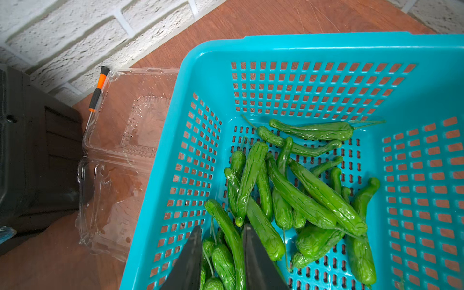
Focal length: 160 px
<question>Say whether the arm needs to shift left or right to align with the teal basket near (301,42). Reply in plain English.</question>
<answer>It's right for the teal basket near (301,42).</answer>
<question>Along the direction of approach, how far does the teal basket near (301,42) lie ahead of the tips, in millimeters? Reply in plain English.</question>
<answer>Around 106 mm to go.</answer>
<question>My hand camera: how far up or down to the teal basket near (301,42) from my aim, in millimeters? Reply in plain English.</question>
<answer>Looks like 99 mm up.</answer>
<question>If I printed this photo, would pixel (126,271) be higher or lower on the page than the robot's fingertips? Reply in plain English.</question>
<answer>In the photo, pixel (126,271) appears lower than the robot's fingertips.</answer>
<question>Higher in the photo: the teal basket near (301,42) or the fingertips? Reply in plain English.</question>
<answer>In the photo, the teal basket near (301,42) appears higher than the fingertips.</answer>
